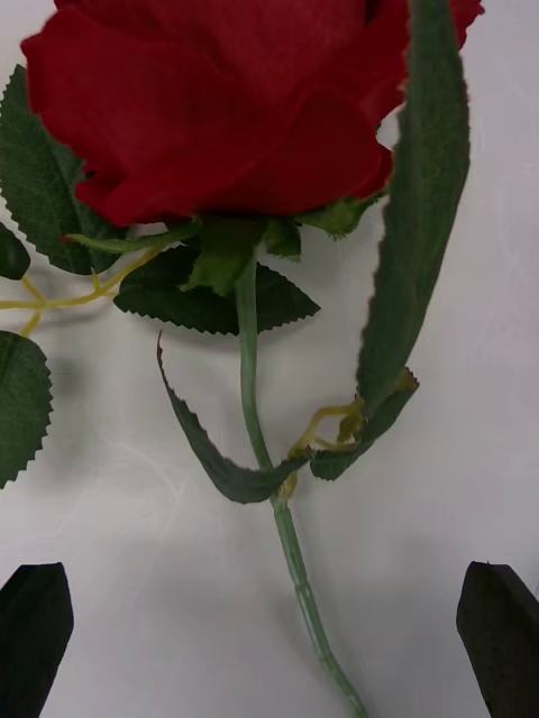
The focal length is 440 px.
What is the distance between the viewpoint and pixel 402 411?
15.1 cm

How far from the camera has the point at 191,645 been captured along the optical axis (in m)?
0.160

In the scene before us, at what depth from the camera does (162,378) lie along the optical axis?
0.143 meters

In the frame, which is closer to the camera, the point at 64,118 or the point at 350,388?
the point at 64,118

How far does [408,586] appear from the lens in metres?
0.162

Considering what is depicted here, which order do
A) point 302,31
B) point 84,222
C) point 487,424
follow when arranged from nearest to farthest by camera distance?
point 302,31
point 84,222
point 487,424

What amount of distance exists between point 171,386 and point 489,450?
11.3 centimetres

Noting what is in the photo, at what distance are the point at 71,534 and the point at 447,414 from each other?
136 mm

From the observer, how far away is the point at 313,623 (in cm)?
16.2

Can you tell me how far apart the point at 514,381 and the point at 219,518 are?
0.370 feet

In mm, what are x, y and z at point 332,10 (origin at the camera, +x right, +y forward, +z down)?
(11, 72, -58)

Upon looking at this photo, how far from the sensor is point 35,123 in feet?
0.385

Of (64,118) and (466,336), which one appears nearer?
(64,118)

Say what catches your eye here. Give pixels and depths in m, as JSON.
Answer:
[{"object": "red rose", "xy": [226, 101], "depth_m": 0.076}]

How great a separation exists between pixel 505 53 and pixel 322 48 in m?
0.097

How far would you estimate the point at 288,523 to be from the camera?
154mm

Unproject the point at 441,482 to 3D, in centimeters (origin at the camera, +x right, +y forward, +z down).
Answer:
(6.2, 15.6, 4.4)

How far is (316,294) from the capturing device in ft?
0.467
